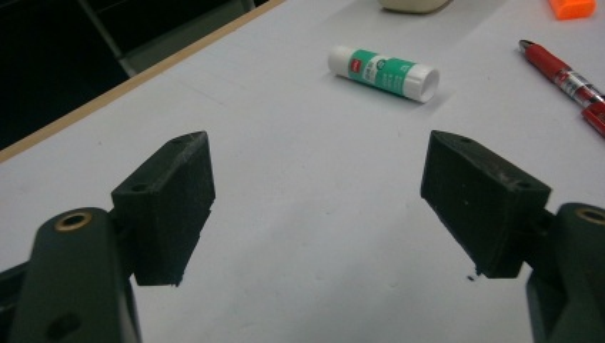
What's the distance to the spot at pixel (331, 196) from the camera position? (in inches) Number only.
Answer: 7.6
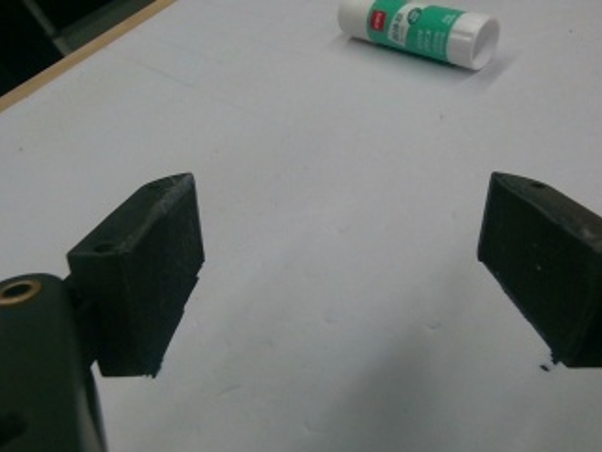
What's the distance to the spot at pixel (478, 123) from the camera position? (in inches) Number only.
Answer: 7.4
